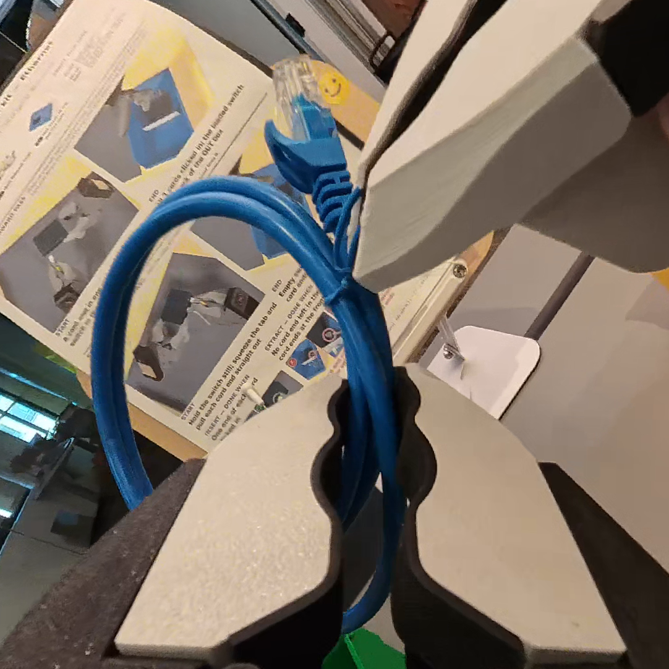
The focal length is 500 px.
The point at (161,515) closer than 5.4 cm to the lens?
no

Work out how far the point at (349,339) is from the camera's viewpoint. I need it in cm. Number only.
11.8

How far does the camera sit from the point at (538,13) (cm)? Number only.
7.5

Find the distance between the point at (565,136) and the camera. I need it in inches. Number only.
2.9

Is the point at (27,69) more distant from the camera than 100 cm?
no

